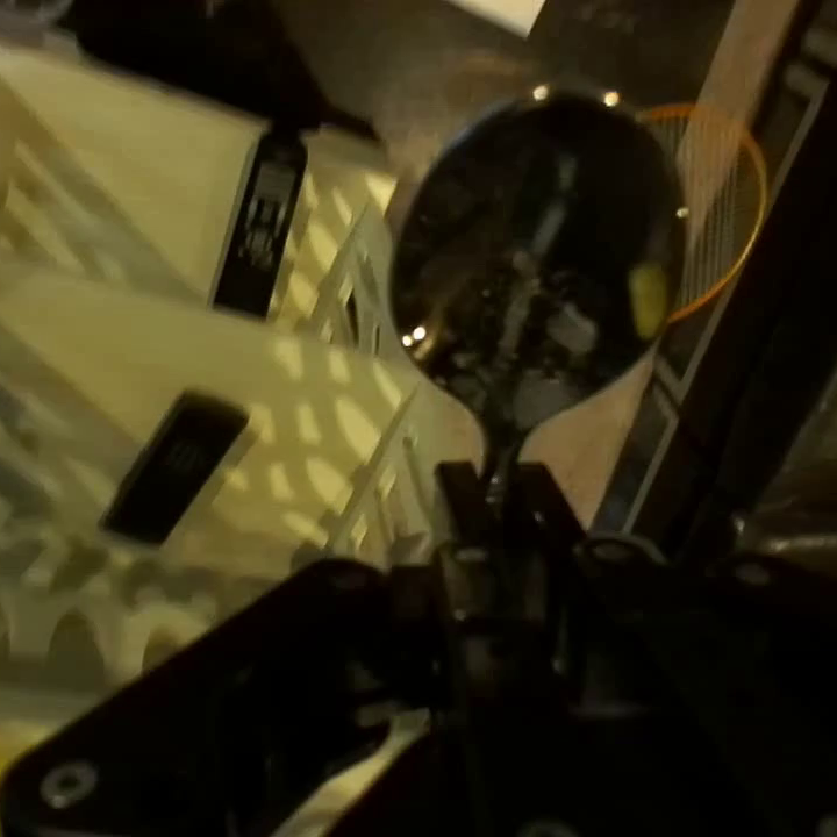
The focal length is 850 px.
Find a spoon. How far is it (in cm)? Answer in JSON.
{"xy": [539, 236], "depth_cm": 12.9}
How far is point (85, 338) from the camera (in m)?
0.597
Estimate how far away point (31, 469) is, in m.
0.663
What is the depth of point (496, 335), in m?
0.138
